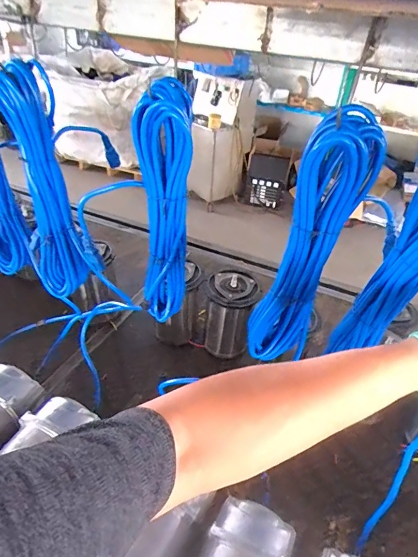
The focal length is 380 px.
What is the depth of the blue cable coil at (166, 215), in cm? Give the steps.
Endpoints: (159, 78), (169, 318)
Real size ≈ 34.7 cm
Apparent size = √((169 - 159)² + (318 - 78)²) = 240 px
Distance = focal length · real size / apparent size = 380 · 34.7 / 240 = 54.9 cm
